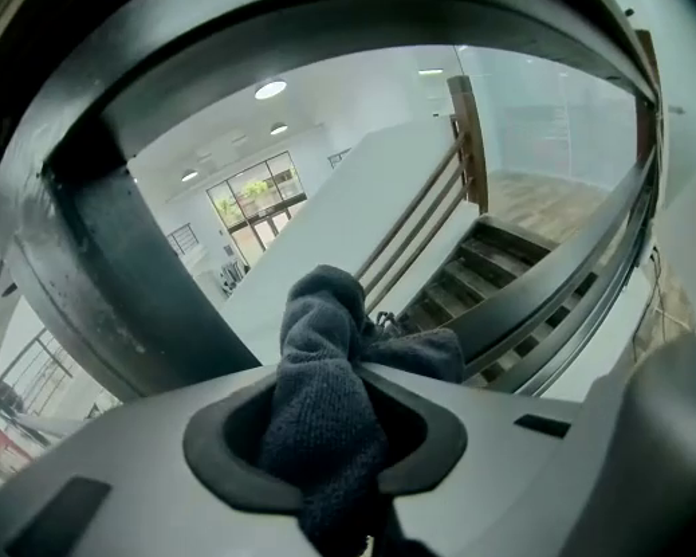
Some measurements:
> Which has more distance from the camera: the spot at pixel (x=390, y=199) or the spot at pixel (x=378, y=87)?
spot at pixel (x=378, y=87)
> I'd like the distance from the camera to the spot at pixel (x=227, y=129). Report lengths in feet.
12.1
> Need depth of the spot at pixel (x=212, y=220) from the camera. Report lengths in feet.
18.1
> Find the real distance, not the image one, between the spot at pixel (x=227, y=129) and the spot at pixel (x=212, y=220). Report lengths in feet.
9.8
> From the camera, how far is the spot at pixel (x=160, y=163), in feet?
10.6
> Find the depth of the spot at pixel (x=164, y=201). Report lengths in feet.
14.3
> how far away is the spot at pixel (x=326, y=78) from the camera in this shot
Report lengths in feet.
9.0
